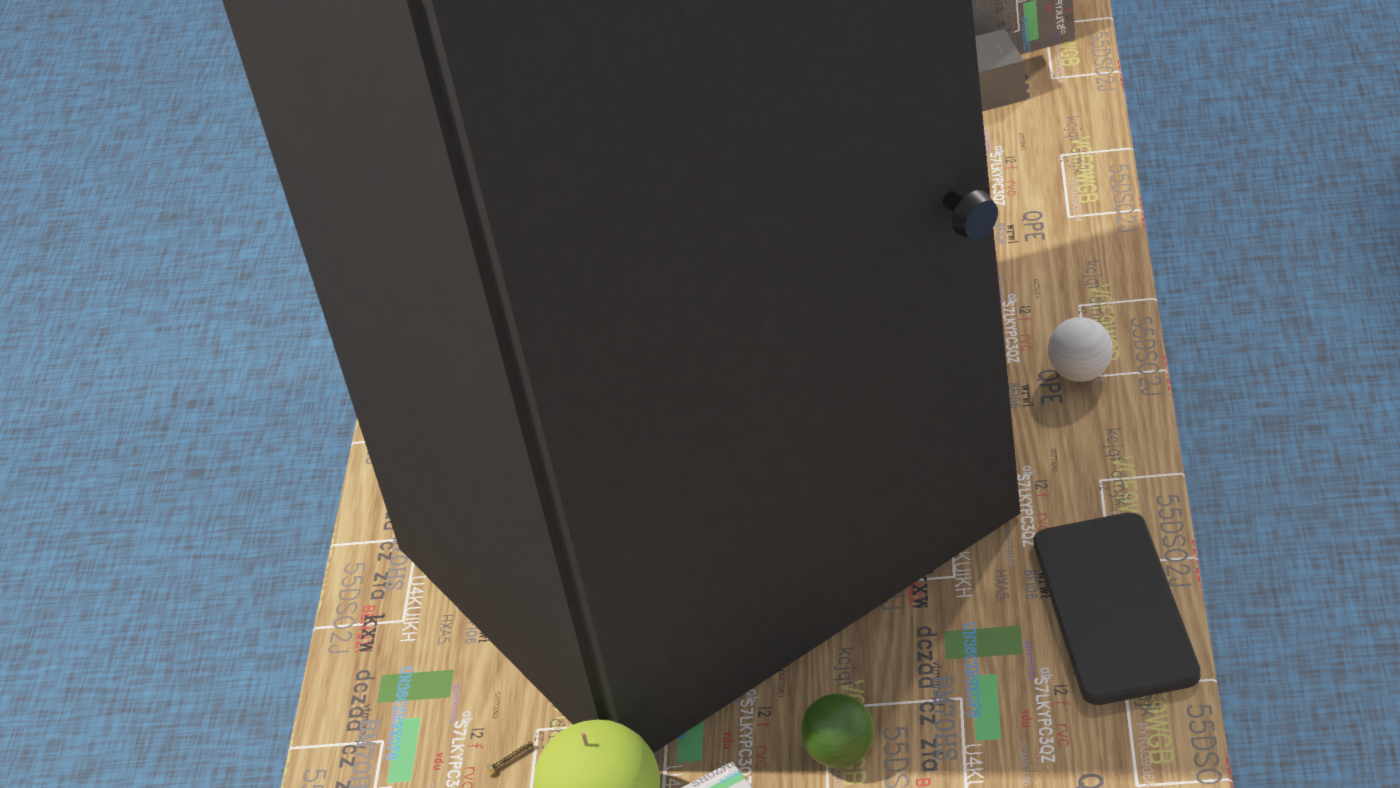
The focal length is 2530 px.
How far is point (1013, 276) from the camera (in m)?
1.79
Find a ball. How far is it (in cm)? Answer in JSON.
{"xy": [837, 730], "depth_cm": 144.7}
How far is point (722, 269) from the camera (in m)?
1.34
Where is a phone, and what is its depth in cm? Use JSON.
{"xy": [1115, 609], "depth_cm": 152.4}
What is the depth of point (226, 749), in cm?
261.9
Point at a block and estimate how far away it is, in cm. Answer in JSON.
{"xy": [1000, 70], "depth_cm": 192.1}
